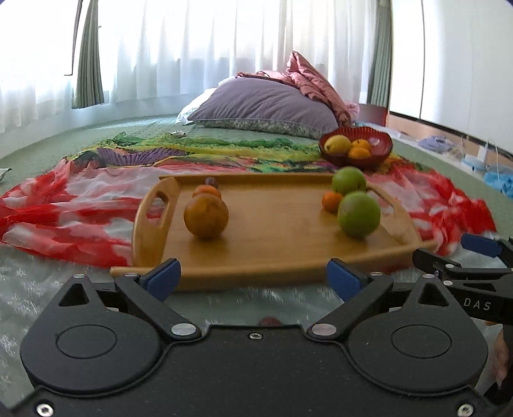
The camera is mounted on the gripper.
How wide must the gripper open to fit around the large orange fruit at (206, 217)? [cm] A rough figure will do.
I'd estimate 5 centimetres.
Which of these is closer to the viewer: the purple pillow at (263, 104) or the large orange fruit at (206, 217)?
the large orange fruit
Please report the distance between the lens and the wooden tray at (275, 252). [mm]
The camera is 265 millimetres from the wooden tray at (275, 252).
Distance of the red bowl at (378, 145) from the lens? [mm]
620 millimetres from the camera.
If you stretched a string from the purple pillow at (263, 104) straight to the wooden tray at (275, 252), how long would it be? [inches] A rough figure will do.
approx 34 inches
